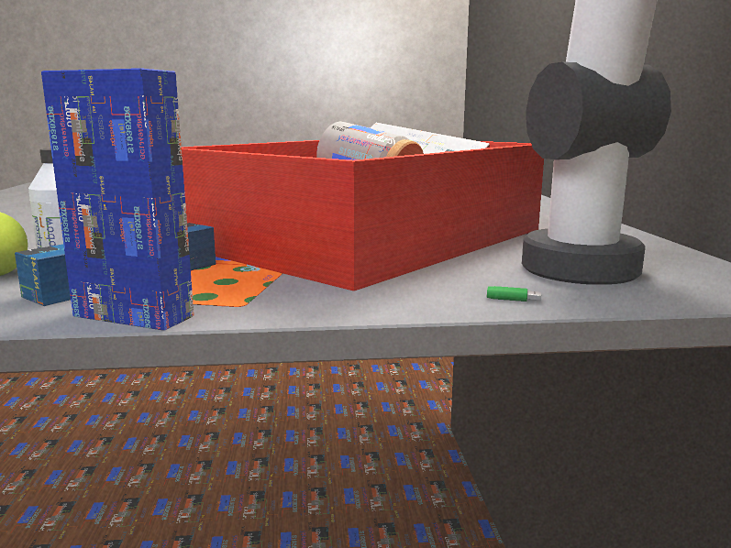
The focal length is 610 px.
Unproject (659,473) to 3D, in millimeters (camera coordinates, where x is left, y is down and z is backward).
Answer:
(-404, 274, -835)

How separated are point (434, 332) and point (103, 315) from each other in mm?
265

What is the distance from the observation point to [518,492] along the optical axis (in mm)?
1406

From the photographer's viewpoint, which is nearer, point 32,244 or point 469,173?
point 469,173

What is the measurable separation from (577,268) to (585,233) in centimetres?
4.1

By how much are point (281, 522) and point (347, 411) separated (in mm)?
630

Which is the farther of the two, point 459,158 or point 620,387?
point 620,387

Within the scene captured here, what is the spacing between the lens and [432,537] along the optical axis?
60.99 inches

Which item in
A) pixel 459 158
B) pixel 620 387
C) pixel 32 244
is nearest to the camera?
pixel 459 158

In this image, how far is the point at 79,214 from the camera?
0.47 meters

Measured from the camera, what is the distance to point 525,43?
51.17 inches

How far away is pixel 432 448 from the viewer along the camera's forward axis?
77.01 inches

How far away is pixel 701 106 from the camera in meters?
0.73

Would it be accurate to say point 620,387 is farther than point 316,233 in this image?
Yes

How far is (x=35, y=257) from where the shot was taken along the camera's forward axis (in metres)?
0.52

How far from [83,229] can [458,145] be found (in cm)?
51.4

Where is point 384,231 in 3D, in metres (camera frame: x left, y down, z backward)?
(-0.019, -0.041, -0.591)

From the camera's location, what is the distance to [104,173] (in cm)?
45.1

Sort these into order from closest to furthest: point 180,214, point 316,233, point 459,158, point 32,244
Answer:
point 180,214 < point 316,233 < point 459,158 < point 32,244

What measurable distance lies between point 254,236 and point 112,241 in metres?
0.20

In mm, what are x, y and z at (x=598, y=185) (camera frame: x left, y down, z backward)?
(-227, -86, -591)

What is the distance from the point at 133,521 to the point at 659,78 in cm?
159.9

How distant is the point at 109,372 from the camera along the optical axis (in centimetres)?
251.6
